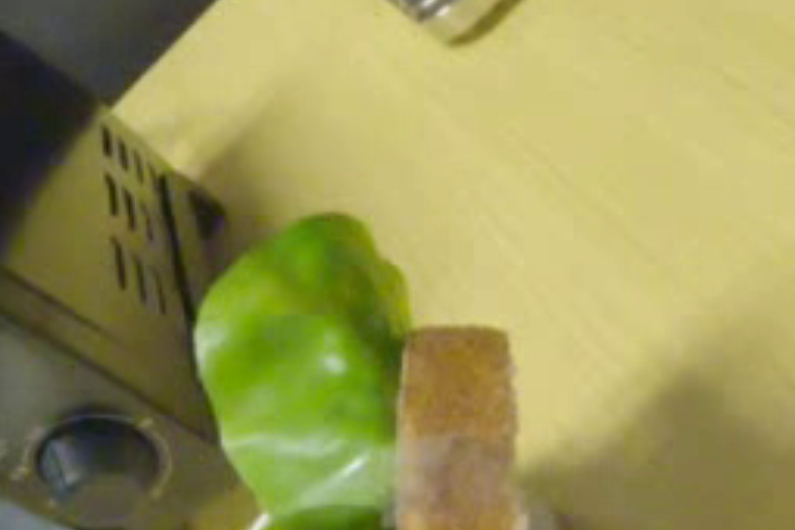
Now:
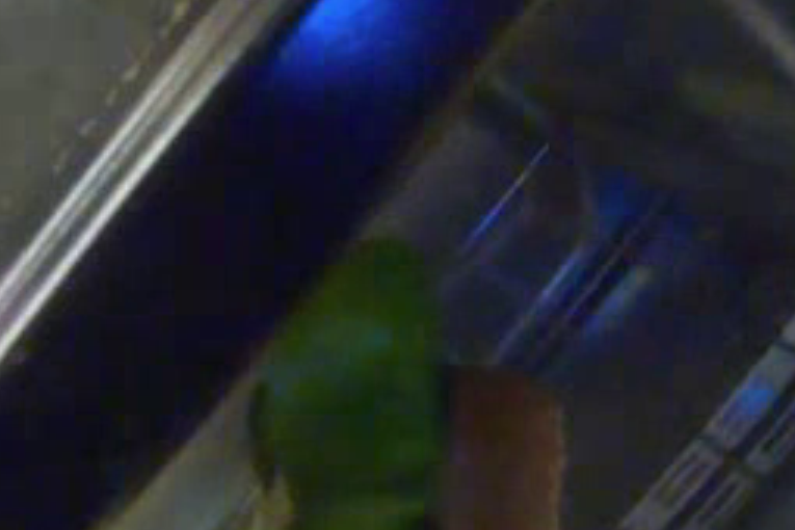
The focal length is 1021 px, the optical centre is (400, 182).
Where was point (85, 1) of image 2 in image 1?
out of view
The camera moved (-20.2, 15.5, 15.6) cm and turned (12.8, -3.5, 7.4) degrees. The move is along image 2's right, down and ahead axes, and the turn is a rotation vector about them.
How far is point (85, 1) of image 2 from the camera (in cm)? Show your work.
In image 1: out of view, so can't triangulate
Depth ≈ 51.7 cm
